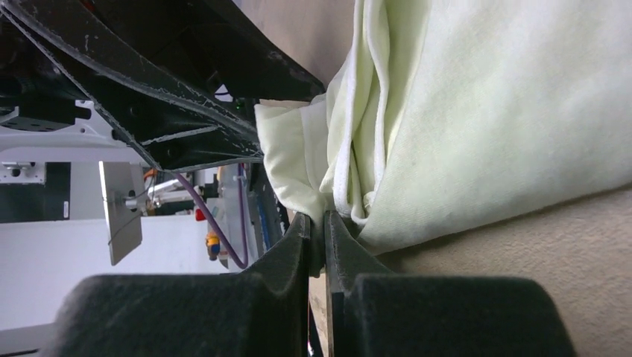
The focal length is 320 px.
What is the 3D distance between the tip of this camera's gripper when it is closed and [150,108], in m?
0.108

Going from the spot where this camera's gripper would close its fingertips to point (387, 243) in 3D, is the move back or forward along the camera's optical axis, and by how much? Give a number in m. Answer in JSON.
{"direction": "back", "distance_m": 0.026}

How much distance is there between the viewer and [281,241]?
0.103 metres

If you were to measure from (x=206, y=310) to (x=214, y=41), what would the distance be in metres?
0.186

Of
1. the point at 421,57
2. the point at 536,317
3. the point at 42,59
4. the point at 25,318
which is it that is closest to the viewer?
the point at 536,317

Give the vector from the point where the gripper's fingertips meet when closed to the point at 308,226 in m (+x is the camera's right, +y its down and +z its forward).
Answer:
(-0.004, 0.001, -0.029)

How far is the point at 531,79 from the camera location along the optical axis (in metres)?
0.076

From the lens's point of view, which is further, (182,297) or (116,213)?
(116,213)

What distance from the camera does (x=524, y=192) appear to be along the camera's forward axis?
3.15 inches

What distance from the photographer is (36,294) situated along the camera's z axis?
92.36 inches

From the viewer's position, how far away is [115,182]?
3.880 ft

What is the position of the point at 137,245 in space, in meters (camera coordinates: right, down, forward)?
(-0.756, 0.253, 1.315)

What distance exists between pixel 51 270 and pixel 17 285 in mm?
205

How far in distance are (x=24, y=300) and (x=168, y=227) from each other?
3.537 ft

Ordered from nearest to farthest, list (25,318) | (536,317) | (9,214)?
(536,317), (9,214), (25,318)

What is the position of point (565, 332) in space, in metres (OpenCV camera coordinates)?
(0.023, 0.014, 0.031)

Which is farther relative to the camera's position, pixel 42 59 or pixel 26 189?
pixel 26 189

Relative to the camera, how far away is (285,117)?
0.498ft

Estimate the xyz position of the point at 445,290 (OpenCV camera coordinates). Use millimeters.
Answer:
(13, 11, 33)

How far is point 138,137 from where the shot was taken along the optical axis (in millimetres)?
171

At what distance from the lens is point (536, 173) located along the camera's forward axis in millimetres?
76

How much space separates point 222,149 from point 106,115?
58mm

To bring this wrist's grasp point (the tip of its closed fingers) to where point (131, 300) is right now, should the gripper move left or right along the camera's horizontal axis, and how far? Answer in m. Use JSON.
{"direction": "left", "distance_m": 0.018}

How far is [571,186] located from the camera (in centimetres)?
7.2

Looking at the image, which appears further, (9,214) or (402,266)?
(9,214)

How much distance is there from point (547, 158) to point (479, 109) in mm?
22

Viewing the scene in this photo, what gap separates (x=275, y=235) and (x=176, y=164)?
151 millimetres
